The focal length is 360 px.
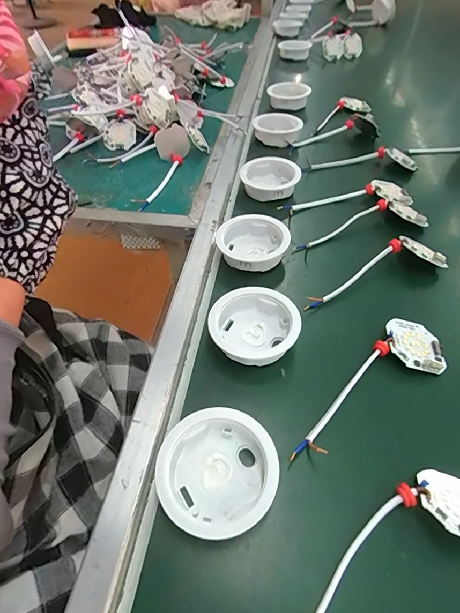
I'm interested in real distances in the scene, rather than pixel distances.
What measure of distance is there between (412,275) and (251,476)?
254 millimetres

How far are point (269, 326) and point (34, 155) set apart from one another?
24.2 cm

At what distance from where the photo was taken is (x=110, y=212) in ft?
1.464

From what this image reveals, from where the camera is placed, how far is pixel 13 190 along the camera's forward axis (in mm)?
255

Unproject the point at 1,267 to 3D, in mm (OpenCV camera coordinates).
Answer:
(-156, -27, 250)

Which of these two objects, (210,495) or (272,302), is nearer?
(210,495)

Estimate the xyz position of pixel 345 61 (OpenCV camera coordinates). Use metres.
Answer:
(0.260, -0.554, 0.826)

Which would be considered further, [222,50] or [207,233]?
[222,50]

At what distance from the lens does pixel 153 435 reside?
0.245 meters

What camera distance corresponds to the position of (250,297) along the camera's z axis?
31.8cm

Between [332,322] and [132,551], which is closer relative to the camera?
[132,551]

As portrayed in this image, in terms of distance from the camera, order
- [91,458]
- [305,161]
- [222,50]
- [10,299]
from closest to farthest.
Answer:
[10,299] < [91,458] < [305,161] < [222,50]

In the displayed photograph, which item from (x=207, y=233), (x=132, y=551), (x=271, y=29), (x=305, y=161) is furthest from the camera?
(x=271, y=29)

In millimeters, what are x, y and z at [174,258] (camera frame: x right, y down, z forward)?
(-76, -67, 502)

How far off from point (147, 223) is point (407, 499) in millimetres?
367

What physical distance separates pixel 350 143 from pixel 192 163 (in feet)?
0.798

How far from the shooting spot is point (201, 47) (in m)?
0.818

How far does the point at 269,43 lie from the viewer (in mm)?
884

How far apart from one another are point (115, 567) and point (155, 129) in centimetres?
54.0

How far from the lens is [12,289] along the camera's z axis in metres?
0.256

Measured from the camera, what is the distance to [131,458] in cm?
23.6

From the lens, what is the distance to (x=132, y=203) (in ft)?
1.506

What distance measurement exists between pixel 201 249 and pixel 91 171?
0.255m
